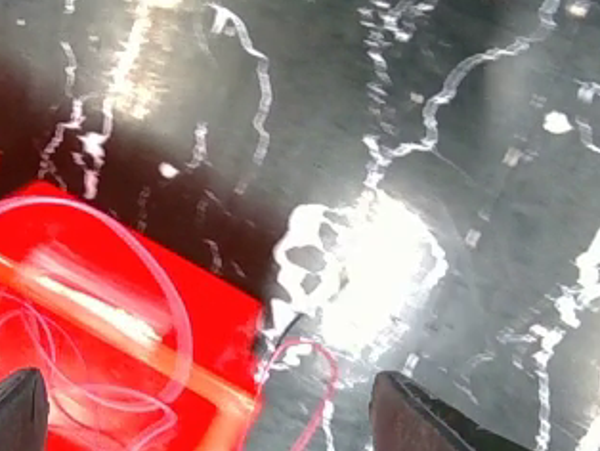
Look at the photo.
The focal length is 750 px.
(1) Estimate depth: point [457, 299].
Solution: The camera's distance to point [457, 299] comes out to 28.5 cm.
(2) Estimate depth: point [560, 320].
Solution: The camera's distance to point [560, 320] comes out to 28.3 cm.
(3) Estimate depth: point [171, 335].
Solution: The camera's distance to point [171, 335] comes out to 21.9 cm.
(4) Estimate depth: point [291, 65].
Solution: The camera's distance to point [291, 65] comes out to 26.6 cm.
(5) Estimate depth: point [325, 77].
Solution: The camera's distance to point [325, 77] comes out to 26.6 cm.
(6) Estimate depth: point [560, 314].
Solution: The camera's distance to point [560, 314] comes out to 28.2 cm.
